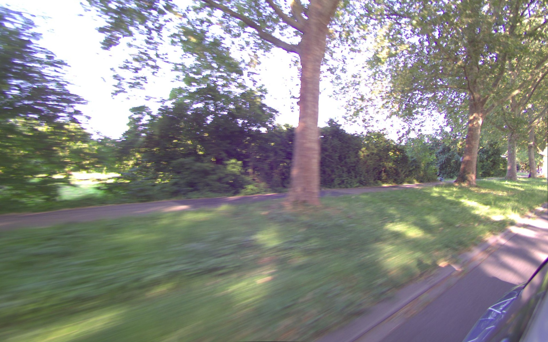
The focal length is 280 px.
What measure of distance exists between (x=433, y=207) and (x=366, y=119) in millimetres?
13430

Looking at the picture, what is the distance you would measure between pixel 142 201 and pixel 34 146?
4960 millimetres

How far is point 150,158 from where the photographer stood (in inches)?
535

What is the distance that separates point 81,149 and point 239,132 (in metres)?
7.62

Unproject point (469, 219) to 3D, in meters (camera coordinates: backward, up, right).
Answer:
(-7.46, -1.32, 5.25)

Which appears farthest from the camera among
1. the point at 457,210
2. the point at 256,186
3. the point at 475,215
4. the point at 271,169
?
the point at 271,169

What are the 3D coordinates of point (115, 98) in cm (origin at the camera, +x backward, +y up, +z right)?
(-1393, 328, -762)

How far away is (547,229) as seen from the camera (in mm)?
6868

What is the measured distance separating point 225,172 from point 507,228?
9.96 m

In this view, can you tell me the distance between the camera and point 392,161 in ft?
74.6

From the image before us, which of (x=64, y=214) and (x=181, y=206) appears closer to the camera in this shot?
(x=64, y=214)

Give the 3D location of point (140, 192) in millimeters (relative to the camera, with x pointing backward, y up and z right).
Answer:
(-10032, -837, -4587)

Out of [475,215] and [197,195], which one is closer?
[475,215]

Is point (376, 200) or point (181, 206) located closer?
point (181, 206)

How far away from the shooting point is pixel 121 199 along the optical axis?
9.73 m

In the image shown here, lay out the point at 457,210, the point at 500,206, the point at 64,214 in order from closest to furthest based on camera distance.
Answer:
1. the point at 64,214
2. the point at 457,210
3. the point at 500,206

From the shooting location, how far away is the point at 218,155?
45.5 feet

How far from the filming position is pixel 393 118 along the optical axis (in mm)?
25239

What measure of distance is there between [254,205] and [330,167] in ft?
37.7

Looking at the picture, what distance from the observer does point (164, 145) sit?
590 inches

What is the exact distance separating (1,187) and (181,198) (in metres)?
5.99

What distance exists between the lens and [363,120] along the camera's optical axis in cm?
1968

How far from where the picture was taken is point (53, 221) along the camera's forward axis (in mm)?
5728
